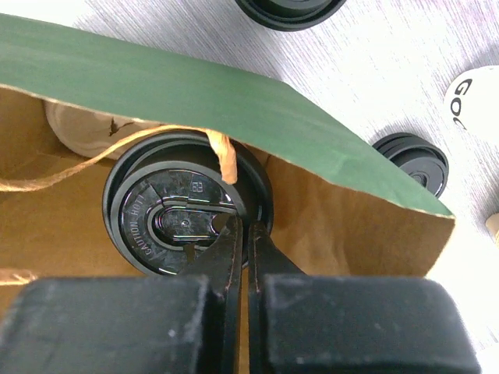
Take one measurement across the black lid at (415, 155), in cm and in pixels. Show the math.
True size ≈ 7.6 cm
Opposite edges: (390, 135), (447, 180)
Size in the image = √((447 − 390)² + (180 − 135)²) = 73 px
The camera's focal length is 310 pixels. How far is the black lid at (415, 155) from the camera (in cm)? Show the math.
Depth = focal length × true size / size in the image = 310 × 7.6 / 73 = 32.3 cm
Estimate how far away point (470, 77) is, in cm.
30.5
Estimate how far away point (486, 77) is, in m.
0.29
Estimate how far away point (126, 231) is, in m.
0.15
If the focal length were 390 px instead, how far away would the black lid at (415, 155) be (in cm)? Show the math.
Depth = focal length × true size / size in the image = 390 × 7.6 / 73 = 40.6 cm
